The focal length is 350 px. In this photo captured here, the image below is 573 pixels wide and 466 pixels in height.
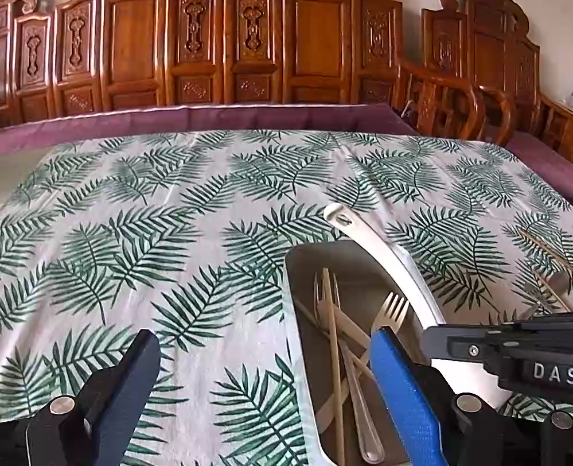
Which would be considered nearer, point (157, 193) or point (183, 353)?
point (183, 353)

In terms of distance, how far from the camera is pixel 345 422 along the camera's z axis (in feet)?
0.777

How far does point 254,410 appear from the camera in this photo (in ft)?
0.807

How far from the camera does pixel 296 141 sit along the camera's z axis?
674 mm

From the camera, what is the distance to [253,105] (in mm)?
1212

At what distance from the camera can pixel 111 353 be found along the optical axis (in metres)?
0.272

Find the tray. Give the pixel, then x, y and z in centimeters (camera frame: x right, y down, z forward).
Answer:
[307,254], at (2.0, 2.0, 32.9)

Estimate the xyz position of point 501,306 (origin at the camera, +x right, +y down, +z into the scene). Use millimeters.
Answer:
(250, 82, 349)

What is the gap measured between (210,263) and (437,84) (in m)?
0.989

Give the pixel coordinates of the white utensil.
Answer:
(382, 248)

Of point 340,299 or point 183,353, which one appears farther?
point 340,299

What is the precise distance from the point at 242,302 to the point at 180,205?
0.644 feet

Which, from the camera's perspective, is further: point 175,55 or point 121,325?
point 175,55

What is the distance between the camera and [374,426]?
0.234 metres

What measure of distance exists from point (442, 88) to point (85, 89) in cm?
130.4

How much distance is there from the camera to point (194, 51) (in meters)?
1.173

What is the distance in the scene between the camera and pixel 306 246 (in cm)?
32.7

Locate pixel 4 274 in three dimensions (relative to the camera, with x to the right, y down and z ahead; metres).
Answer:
(-0.342, 0.048, 0.328)

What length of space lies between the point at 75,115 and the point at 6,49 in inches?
20.52
